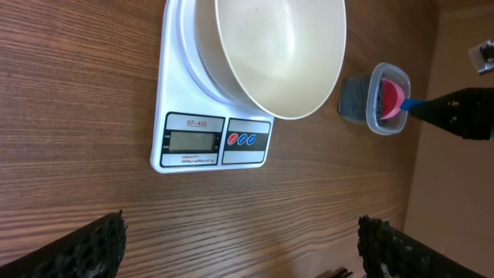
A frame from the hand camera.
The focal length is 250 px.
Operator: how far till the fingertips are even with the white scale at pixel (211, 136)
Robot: 176 mm.
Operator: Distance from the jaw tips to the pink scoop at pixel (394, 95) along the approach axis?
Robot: 344 mm.
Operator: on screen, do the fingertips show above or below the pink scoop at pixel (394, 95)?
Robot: Below.
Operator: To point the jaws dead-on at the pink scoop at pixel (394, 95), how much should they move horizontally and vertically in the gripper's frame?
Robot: Right 249 mm, down 46 mm.
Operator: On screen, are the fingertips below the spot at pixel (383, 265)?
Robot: No.
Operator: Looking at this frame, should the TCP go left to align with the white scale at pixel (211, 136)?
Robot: Yes.
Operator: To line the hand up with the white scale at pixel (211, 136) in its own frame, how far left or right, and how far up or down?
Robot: Left 38 mm, down 45 mm.
